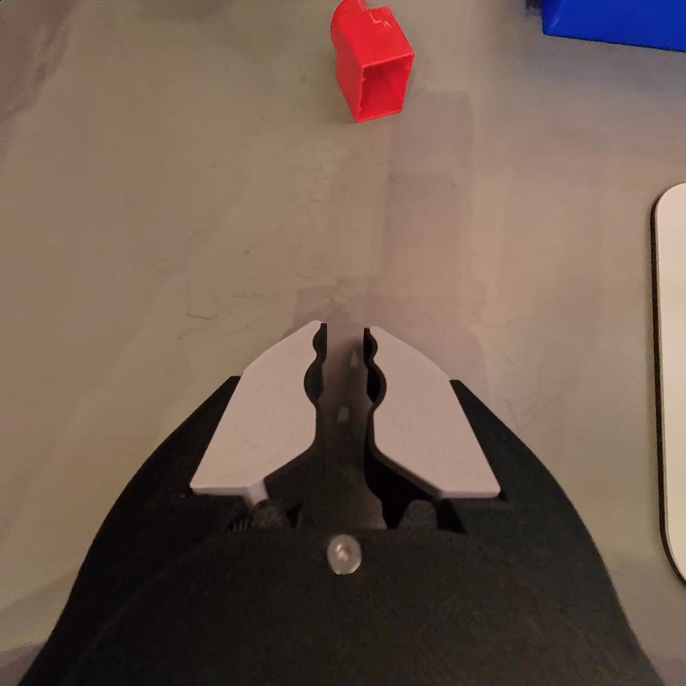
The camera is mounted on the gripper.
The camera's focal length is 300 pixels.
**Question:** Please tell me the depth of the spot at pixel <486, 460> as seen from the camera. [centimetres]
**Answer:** ~7.0 centimetres.

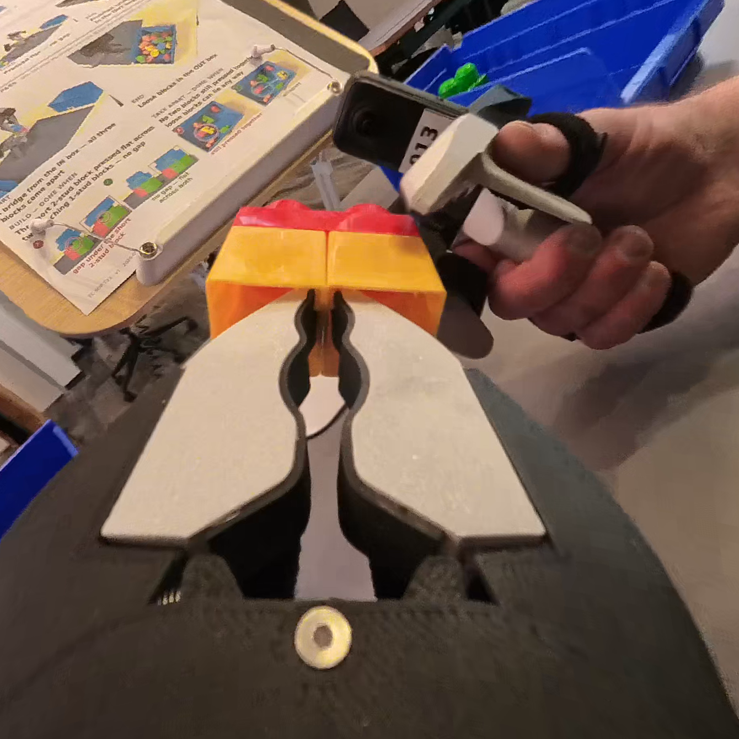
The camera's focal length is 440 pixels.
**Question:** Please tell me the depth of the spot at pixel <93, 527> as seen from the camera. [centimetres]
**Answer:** ~6.3 centimetres.

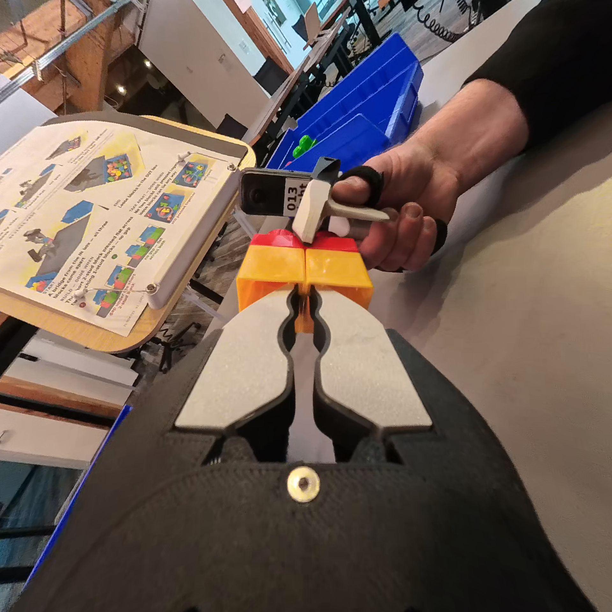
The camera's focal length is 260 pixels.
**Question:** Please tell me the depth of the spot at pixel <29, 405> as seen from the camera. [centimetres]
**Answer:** ~135.7 centimetres.

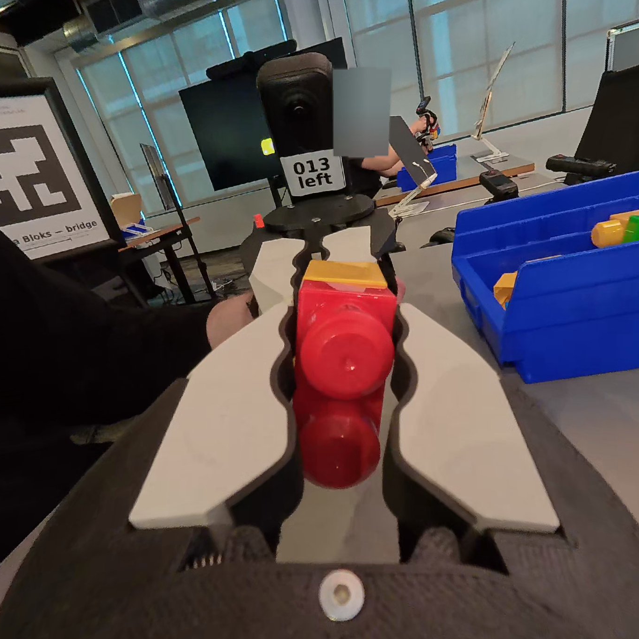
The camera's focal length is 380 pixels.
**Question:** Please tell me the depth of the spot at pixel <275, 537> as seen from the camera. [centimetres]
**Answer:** ~21.3 centimetres.

